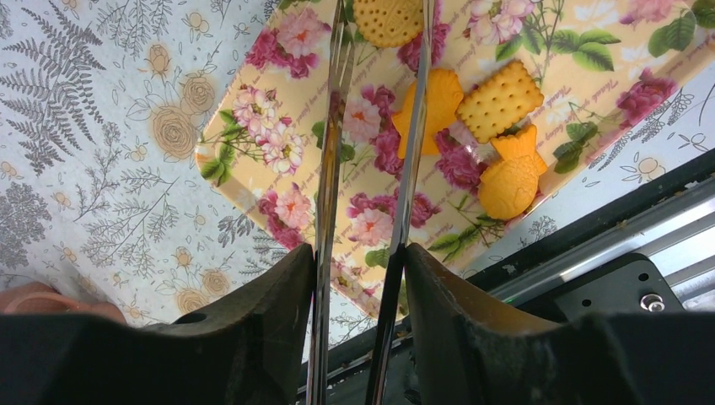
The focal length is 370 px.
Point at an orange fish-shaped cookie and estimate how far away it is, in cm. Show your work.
Location: (510, 177)
Endpoints: (501, 218), (526, 126)
Size in the image = √((526 − 501)² + (218 − 126)²) = 95 px
Physical size ≈ 6.1 cm
Depth = focal length × physical size / size in the image = 370 × 6.1 / 95 = 23.8 cm
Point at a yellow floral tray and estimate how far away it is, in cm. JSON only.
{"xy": [611, 54], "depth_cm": 21.5}
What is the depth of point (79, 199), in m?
0.342
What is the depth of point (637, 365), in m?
0.031
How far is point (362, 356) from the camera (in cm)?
34.8
